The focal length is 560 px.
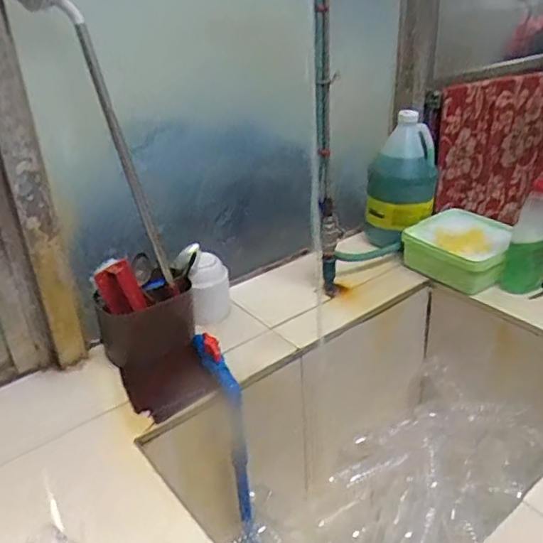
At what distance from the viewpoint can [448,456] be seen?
3.727 ft

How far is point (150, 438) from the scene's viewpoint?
0.804 m

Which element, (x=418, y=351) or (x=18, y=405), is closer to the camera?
(x=18, y=405)

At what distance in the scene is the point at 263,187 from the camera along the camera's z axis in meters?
1.168

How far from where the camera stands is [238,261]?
1.293 m

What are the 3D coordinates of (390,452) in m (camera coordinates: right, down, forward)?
(0.243, 0.370, 1.137)

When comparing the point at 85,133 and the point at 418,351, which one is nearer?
the point at 85,133

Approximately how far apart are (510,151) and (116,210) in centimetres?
136.7

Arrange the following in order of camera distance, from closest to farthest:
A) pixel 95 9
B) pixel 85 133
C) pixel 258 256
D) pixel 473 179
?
pixel 85 133
pixel 95 9
pixel 258 256
pixel 473 179

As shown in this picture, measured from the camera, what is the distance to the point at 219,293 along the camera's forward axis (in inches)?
41.15

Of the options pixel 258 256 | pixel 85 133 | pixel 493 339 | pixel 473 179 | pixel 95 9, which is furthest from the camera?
pixel 473 179

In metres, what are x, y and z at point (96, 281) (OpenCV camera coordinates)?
(-0.276, 0.016, 0.876)

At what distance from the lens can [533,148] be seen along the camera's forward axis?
6.181ft

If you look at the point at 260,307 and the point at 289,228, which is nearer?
the point at 260,307

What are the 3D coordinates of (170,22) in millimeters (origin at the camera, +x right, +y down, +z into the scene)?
(-176, -436, 973)

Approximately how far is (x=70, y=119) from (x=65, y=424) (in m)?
0.492

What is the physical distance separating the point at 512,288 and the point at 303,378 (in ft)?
1.538

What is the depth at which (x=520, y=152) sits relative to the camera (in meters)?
1.828

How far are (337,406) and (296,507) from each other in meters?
0.233

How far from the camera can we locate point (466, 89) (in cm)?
143.6

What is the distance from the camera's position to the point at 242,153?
111.5 centimetres

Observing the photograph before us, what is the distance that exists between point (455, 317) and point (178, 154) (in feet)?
2.179

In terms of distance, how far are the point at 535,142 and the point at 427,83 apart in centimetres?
71.4
